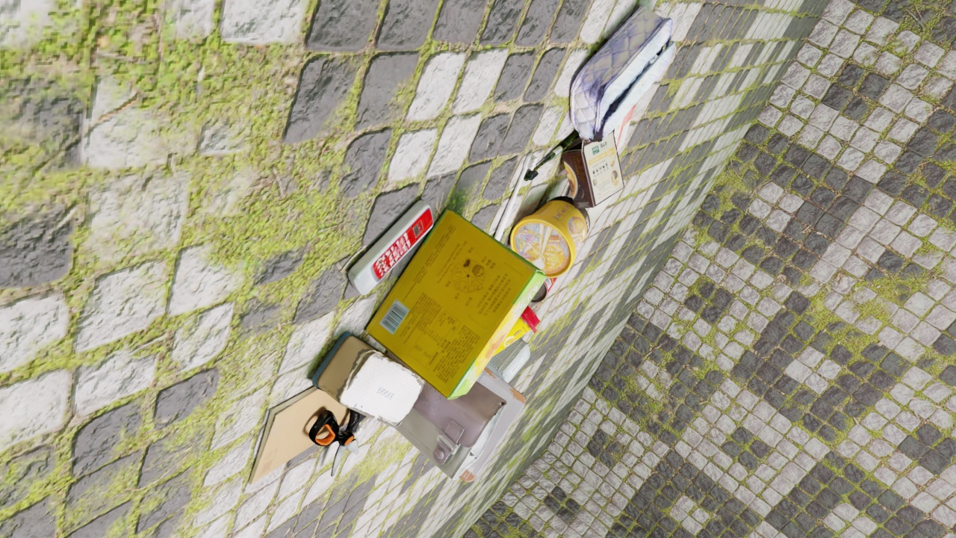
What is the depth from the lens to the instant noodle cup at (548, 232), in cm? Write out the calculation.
Opposite edges: (570, 198), (524, 258)
Real size parallel to the image plane ≈ 13.4 cm
Apparent size = √((570 − 524)² + (258 − 198)²) = 76 px
Focal length ≈ 690 px
Depth = focal length × real size ÷ apparent size = 690 × 13.4 ÷ 76 = 121.7 cm
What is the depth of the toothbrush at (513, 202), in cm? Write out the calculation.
Opposite edges: (534, 152), (498, 241)
Real size parallel to the image plane ≈ 15.2 cm
Apparent size = √((534 − 498)² + (241 − 152)²) = 96 px
Depth = focal length × real size ÷ apparent size = 690 × 15.2 ÷ 96 = 109.2 cm
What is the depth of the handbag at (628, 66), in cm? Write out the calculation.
Opposite edges: (670, 18), (575, 130)
Real size parallel to the image plane ≈ 22.8 cm
Apparent size = √((670 − 575)² + (130 − 18)²) = 147 px
Depth = focal length × real size ÷ apparent size = 690 × 22.8 ÷ 147 = 107.0 cm
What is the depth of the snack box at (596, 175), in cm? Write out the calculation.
Opposite edges: (582, 142), (595, 206)
Real size parallel to the image plane ≈ 11.4 cm
Apparent size = √((595 − 582)² + (206 − 142)²) = 65 px
Depth = focal length × real size ÷ apparent size = 690 × 11.4 ÷ 65 = 121.0 cm
